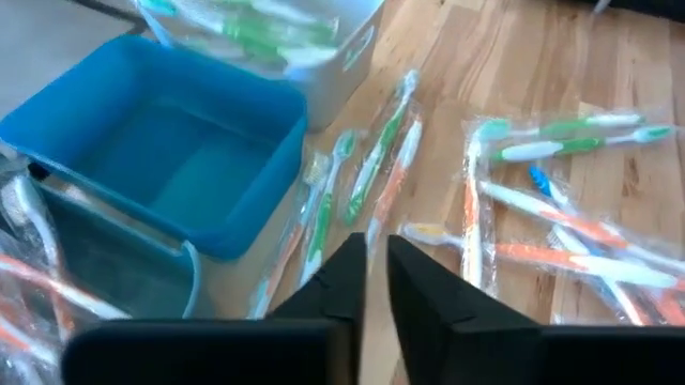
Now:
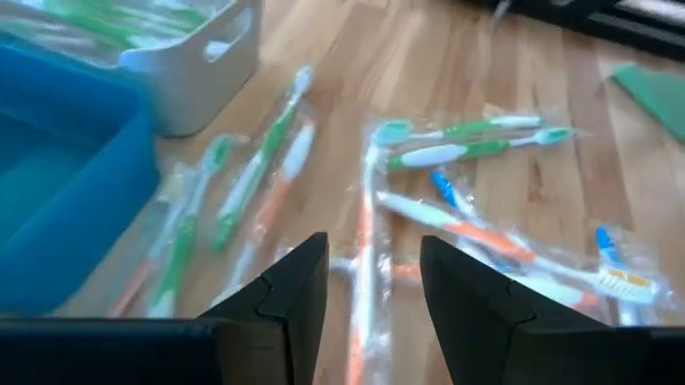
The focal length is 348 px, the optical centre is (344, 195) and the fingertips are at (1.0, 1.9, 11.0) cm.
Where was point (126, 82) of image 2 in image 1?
[295, 92]
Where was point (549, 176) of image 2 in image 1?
[646, 173]
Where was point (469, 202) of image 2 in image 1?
[563, 194]
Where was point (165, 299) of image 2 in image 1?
[316, 257]
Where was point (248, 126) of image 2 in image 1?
[366, 122]
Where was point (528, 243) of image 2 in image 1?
[621, 232]
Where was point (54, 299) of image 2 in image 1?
[242, 250]
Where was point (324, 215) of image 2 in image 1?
[432, 199]
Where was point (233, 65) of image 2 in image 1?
[356, 71]
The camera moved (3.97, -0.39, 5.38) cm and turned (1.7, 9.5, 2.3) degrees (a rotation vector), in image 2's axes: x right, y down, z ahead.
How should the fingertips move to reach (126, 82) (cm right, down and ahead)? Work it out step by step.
In image 1: (295, 92)
Lens distortion: small
Corrected for the turn = (295, 92) rotated by (-1.7, -9.5, -2.3) degrees = (231, 103)
Disparity in x = 231 - 126 = 105 px
Pixels from centre = 231 - 344 = -113 px
Depth = (focal length * move right - pixels from centre * move ahead) / disparity = (348 * 3.97 - (-113) * 5.38) / 105 = (1381.56 - (-607.94)) / 105 = 1989.5 / 105 = 18.9 cm
Right of the camera = (x - centre x) * depth / focal length = (126 - 344) * 18.9 / 348 = -11.8 cm
Down from the camera = (y - centre y) * depth / focal length = (82 - 195) * 18.9 / 348 = -6.1 cm
From the fingertips = (right, down, depth) - fingertips = (-11.8, -6.1, 18.9) - (1.0, 1.9, 11.0) = (-12.8, -8.0, 7.9) cm
Between the fingers? no
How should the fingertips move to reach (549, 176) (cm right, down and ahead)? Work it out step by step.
In image 1: (646, 173)
Lens distortion: small
Corrected for the turn = (646, 173) rotated by (-1.7, -9.5, -2.3) degrees = (556, 176)
Disparity in x = 556 - 549 = 7 px, too small to triangulate
Estimated depth ~ 29.5 cm
Right of the camera ~ 17.6 cm
Down from the camera ~ -1.6 cm
From the fingertips = (right, down, depth) - fingertips = (17.6, -1.6, 29.5) - (1.0, 1.9, 11.0) = (16.6, -3.5, 18.5) cm
Between the fingers? no
